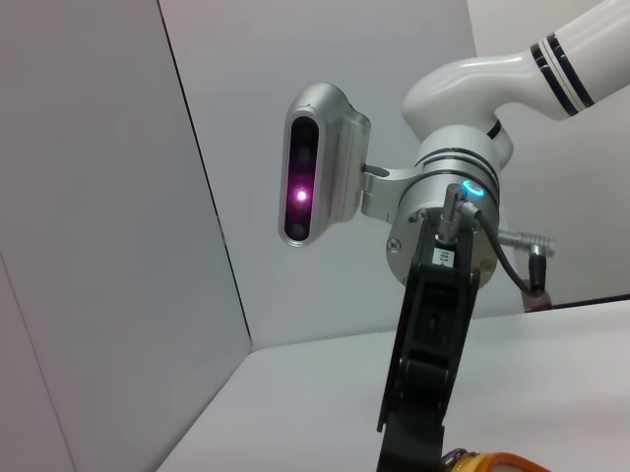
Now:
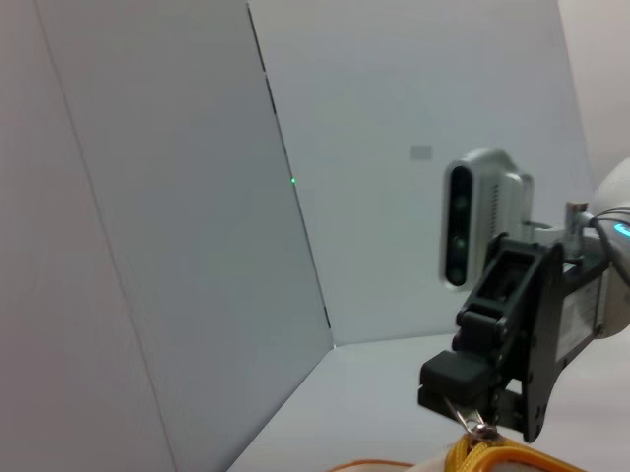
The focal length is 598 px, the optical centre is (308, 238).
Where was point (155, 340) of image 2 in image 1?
[57, 360]
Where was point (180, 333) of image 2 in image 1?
[86, 350]
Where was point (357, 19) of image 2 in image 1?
[270, 18]
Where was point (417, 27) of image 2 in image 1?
[330, 28]
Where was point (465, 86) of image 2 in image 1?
[378, 89]
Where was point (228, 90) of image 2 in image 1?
[136, 89]
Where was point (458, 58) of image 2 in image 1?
[370, 61]
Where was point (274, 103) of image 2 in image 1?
[185, 102]
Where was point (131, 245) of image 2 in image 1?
[27, 258]
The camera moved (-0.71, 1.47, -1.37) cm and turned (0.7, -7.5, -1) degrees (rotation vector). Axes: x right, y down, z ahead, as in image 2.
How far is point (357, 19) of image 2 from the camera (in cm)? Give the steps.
Match in image 1: (270, 18)
Lens distortion: small
Corrected for the turn = (270, 18) rotated by (-0.7, 7.5, 1) degrees = (352, 26)
Parallax in y = 26 − 19 = 7 px, too small to triangulate
Depth ≈ 83.4 cm
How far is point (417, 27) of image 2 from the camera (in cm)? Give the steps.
Match in image 1: (330, 28)
Lens distortion: small
Corrected for the turn = (330, 28) rotated by (-0.7, 7.5, 1) degrees = (413, 34)
Parallax in y = 34 − 27 = 7 px, too small to triangulate
Depth ≈ 80.6 cm
